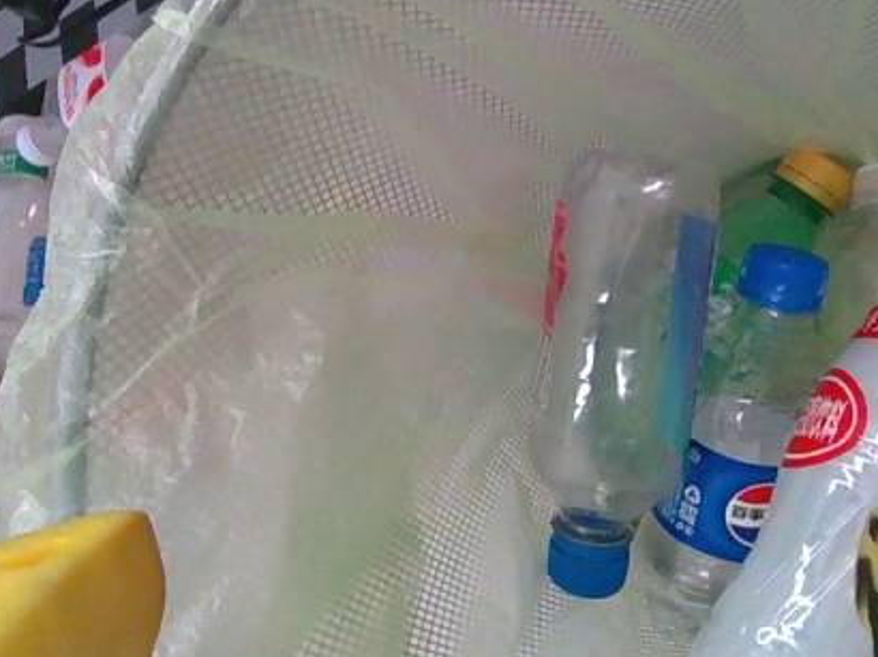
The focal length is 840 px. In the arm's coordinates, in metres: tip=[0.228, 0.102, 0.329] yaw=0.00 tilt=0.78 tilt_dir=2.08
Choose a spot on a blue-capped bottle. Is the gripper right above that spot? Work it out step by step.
Blue-capped bottle: pixel (701, 531)
Going straight down, the gripper lands at: (778, 459)
Gap right in the picture ≈ -0.034 m
Gap up in the picture ≈ -0.027 m
Picture right, in the arm's axes = (cos(yaw), sin(yaw)) = (cos(0.00), sin(0.00)) = (1.000, 0.000)
Picture up, in the arm's axes = (-sin(yaw), cos(yaw)) = (0.000, 1.000)
Move = gap right × picture right + gap up × picture up = -0.034 × (1.000, 0.000) + (-0.027) × (0.000, 1.000) = (-0.034, -0.027) m
Goal = tip + move = (0.228, 0.102) + (-0.034, -0.027) = (0.194, 0.075) m
Length of the move = √((-0.034)² + (-0.027)²) = 0.043 m
Lined up (within 0.02 m)? 0.043 ≥ 0.02, so no
